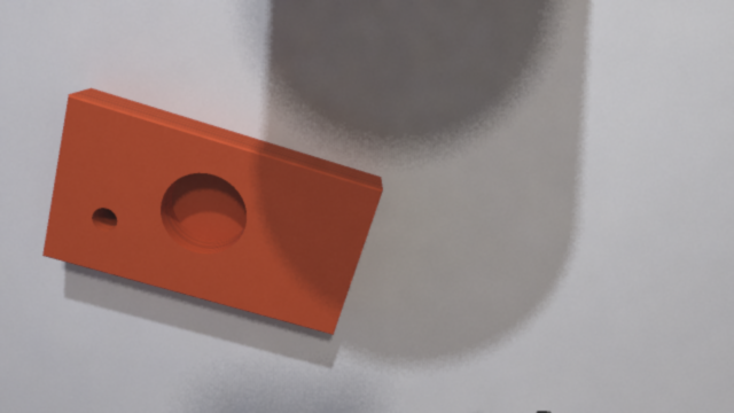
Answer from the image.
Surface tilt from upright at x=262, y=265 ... 90 degrees
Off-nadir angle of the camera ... 18 degrees
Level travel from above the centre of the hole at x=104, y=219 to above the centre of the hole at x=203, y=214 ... 25 millimetres
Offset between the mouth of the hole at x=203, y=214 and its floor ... 10 millimetres
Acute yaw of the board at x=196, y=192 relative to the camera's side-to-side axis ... 18 degrees
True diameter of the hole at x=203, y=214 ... 22 millimetres
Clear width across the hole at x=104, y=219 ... 6 millimetres
